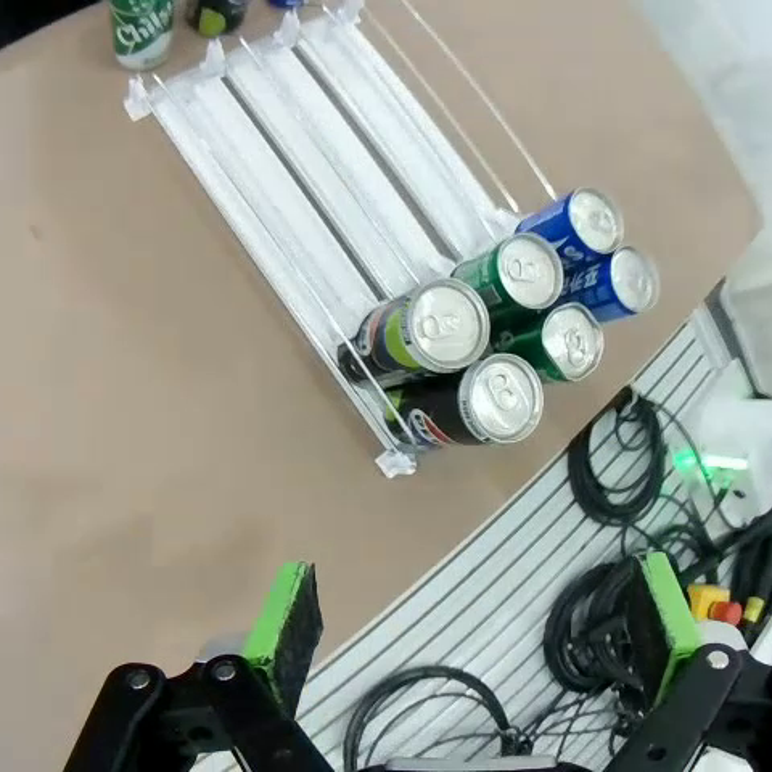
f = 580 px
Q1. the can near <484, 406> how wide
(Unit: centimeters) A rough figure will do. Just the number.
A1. 4

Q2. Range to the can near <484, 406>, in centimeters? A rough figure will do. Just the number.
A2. 34

